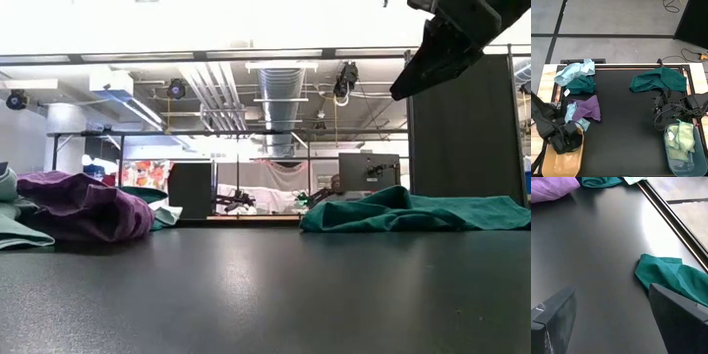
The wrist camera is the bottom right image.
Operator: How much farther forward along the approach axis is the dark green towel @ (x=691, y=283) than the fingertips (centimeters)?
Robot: 20.8 centimeters
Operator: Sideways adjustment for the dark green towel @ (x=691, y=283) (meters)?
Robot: right: 0.178 meters
